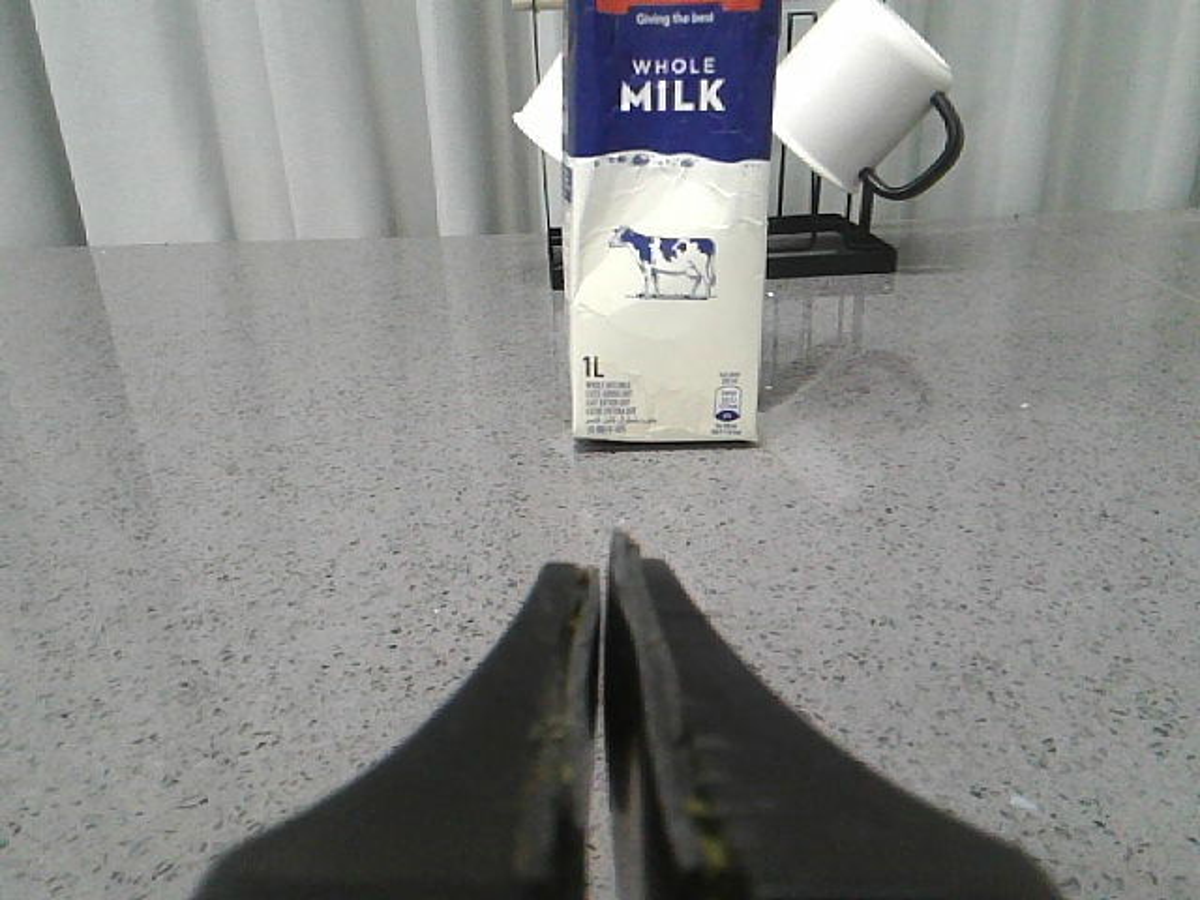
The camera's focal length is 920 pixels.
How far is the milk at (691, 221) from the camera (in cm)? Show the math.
Real span ~ 7.1 cm
Edge pixels: (565, 221), (765, 221)
Apparent span = 765 - 565 = 200 px
Depth = focal length * real span / apparent span = 920 * 7.1 / 200 = 32.7 cm
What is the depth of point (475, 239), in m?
0.743
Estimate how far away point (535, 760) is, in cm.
7.1
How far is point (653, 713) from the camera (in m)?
0.082
